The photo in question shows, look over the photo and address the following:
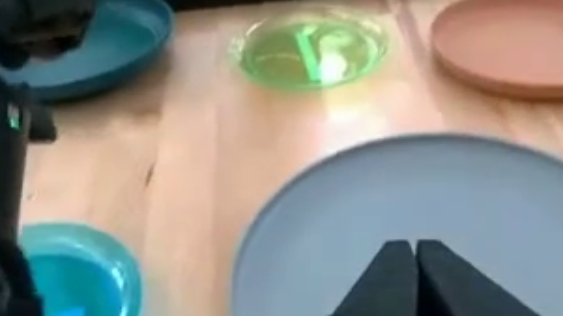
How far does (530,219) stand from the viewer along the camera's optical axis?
15.26 inches

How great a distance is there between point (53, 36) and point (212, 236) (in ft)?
0.715

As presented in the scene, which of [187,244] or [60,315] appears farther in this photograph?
[187,244]

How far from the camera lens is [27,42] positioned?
0.216 metres

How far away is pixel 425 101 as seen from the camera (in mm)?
518

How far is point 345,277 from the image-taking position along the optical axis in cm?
37.0

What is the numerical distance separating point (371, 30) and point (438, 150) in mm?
220

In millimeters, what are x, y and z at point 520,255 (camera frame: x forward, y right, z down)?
(367, 151, 61)

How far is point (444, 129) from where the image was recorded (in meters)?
0.485

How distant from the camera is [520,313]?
0.073 m

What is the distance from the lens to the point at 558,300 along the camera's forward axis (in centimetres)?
33.7

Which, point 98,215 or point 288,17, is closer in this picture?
point 98,215

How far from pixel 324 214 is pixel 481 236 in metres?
0.106

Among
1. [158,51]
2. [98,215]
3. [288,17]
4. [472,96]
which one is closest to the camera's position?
[98,215]

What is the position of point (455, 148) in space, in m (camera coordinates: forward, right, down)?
(0.446, 0.131, -0.007)

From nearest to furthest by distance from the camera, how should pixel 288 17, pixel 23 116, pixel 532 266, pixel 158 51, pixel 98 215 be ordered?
pixel 23 116 < pixel 532 266 < pixel 98 215 < pixel 158 51 < pixel 288 17

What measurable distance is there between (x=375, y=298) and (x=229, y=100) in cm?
48.3

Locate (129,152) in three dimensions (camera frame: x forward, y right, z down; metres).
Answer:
(0.506, -0.120, -0.004)

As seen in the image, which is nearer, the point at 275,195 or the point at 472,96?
the point at 275,195

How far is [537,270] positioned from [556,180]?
8.2 centimetres

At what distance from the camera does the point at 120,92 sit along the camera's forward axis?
58.1 cm

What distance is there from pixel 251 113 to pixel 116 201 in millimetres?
137

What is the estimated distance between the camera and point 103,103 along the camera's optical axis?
0.570 metres
